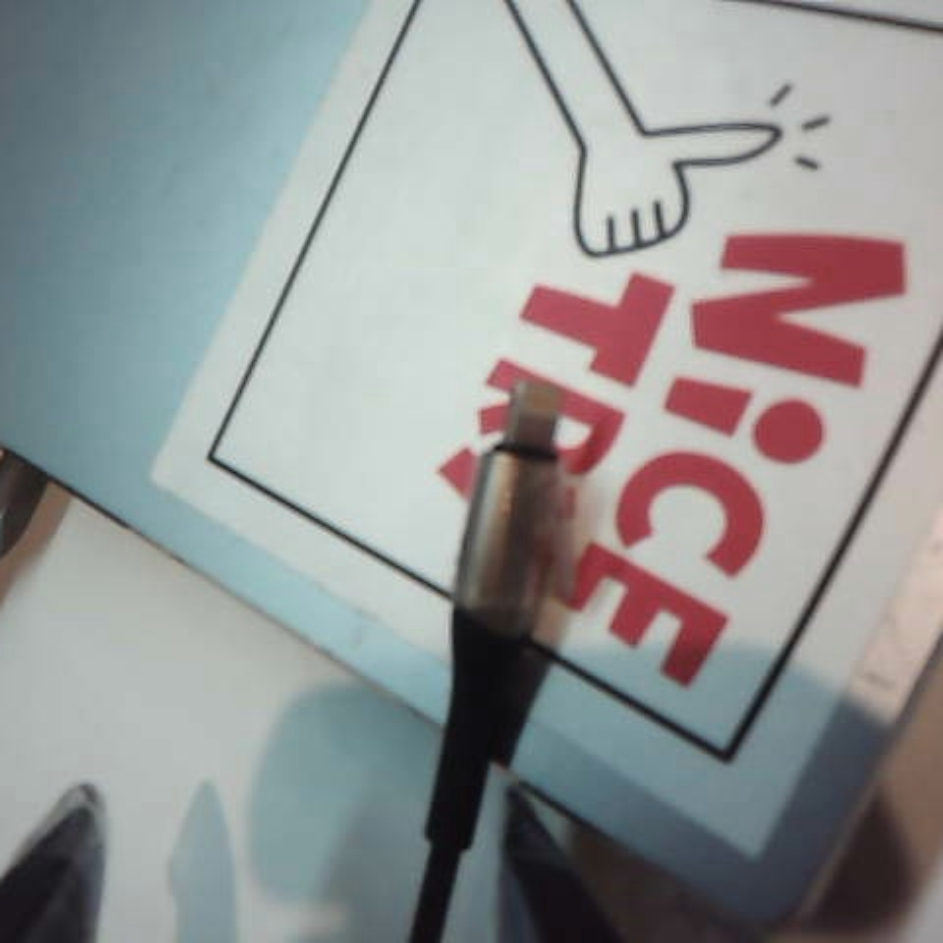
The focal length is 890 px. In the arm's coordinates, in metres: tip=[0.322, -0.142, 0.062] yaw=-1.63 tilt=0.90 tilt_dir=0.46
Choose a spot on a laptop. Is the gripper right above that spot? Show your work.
Laptop: pixel (236, 260)
Going straight down, the gripper lands at: (435, 803)
Gap right in the image ≈ -0.020 m
Gap up in the image ≈ 0.074 m
Image right, in the arm's axes = (cos(yaw), sin(yaw)) = (cos(-1.63), sin(-1.63)) = (-0.059, -0.998)
Image up, in the arm's axes = (-sin(yaw), cos(yaw)) = (0.998, -0.059)
Move = gap right × image right + gap up × image up = -0.020 × (-0.059, -0.998) + 0.074 × (0.998, -0.059) = (0.075, 0.016) m
Goal = tip + move = (0.322, -0.142) + (0.075, 0.016) = (0.397, -0.126) m
Distance to move = √(0.075² + 0.016²) = 0.077 m
Lined up (within 0.02 m)? 0.077 ≥ 0.02, so no
